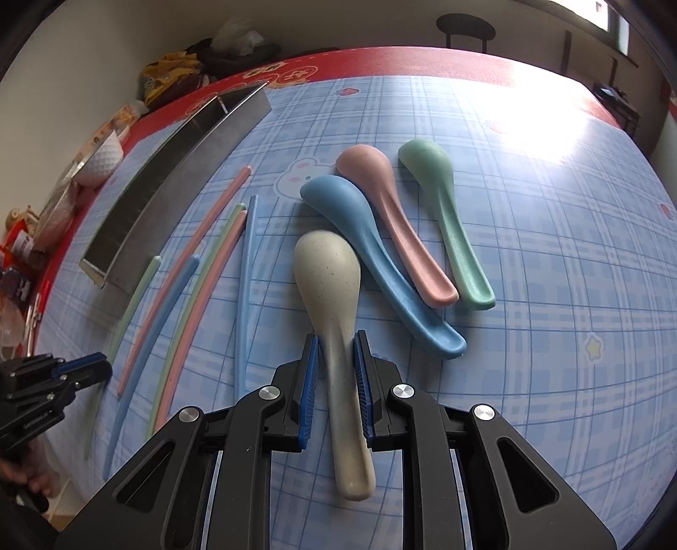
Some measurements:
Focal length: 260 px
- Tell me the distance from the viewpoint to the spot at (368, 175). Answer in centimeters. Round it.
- Its depth is about 16 cm.
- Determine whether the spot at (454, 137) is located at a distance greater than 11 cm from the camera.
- yes
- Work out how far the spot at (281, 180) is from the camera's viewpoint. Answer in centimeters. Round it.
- Its depth is about 20 cm.
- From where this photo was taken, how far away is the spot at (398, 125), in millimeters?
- Roughly 206 mm from the viewpoint.
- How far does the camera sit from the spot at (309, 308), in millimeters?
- It's roughly 129 mm from the lens.
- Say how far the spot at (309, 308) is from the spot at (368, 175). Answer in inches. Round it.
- Roughly 4 in.
